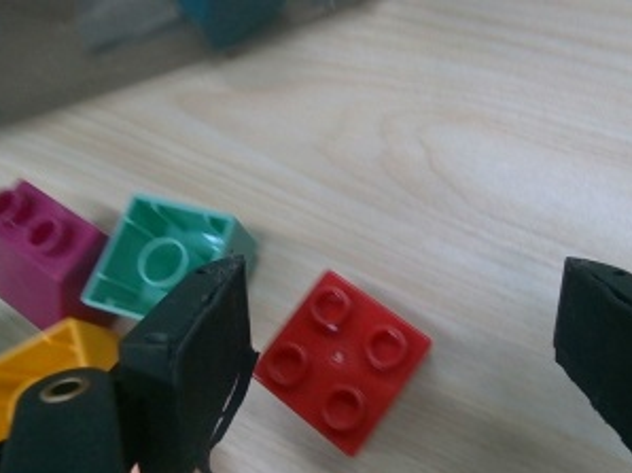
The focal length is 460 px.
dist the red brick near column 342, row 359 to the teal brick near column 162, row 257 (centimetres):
5.6
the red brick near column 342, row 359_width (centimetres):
3.2
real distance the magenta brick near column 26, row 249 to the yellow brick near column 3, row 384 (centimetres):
3.6
